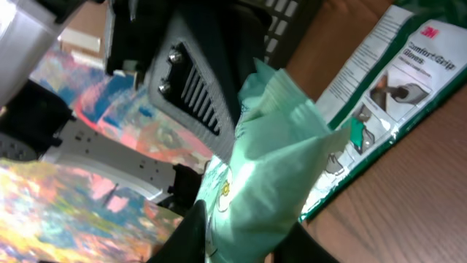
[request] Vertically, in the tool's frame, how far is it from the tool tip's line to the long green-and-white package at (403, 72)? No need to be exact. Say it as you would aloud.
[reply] up by twenty-seven millimetres
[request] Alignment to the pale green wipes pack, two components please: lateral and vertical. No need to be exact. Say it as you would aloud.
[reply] right by seven millimetres; up by twenty-seven millimetres
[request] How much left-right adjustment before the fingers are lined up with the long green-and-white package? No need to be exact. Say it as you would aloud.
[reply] right by one hundred sixty-seven millimetres
